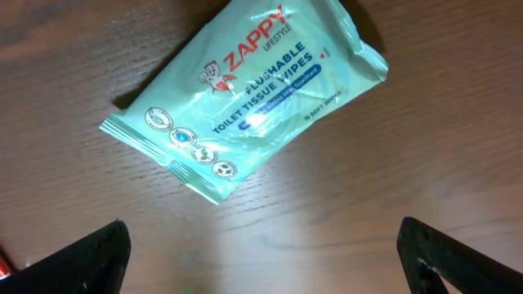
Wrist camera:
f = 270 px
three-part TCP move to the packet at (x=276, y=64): Right 0.8 centimeters; up 5.5 centimeters; forward 5.2 centimeters
